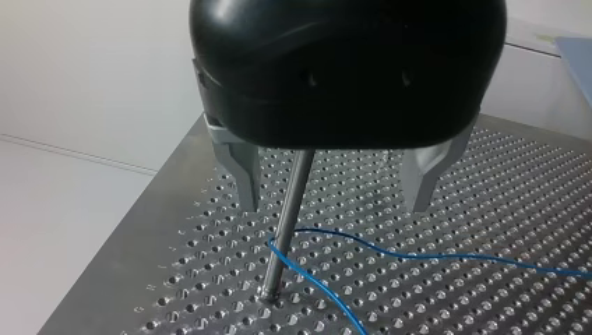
Looking at this photo, would you say the surface at <369, 314> is nearer to the camera than the post near <285, 215>? (yes/no)
no
Please report the distance between the lens and the surface at <32, 101>. Answer in feet.
Approximately 4.4ft.
The surface at <189, 154> — depth, in feet?
About 1.5ft.
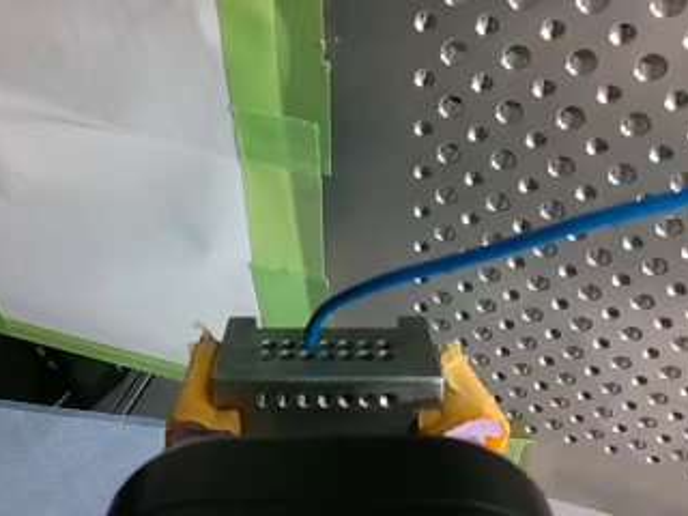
Looking at this photo, would you say the surface at <450, 91> is nearer to the camera than the green tape near <280, 194>? (yes/no)
yes
Please report the distance between the lens and the surface at <41, 160>. Answer in feet.
Approximately 1.2ft.
The surface at <676, 304> — depth, in feet?
About 0.9ft.
